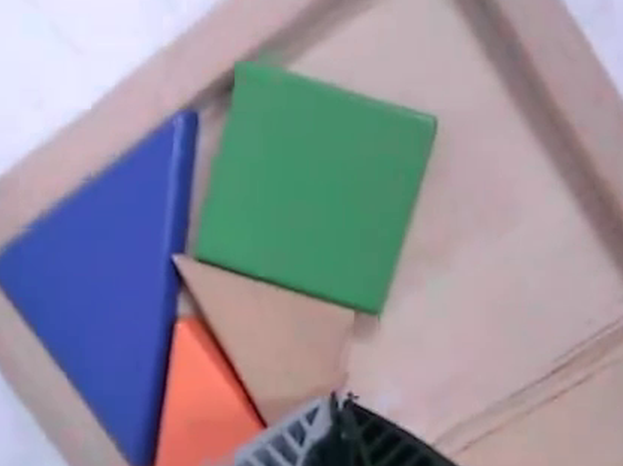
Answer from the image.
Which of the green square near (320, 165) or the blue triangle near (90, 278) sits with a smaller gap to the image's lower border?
the blue triangle
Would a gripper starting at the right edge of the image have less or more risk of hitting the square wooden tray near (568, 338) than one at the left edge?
more
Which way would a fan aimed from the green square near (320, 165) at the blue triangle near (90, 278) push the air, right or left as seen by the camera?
left
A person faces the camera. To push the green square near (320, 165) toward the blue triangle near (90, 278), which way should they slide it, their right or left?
right
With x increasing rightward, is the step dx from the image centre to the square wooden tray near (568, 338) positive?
yes
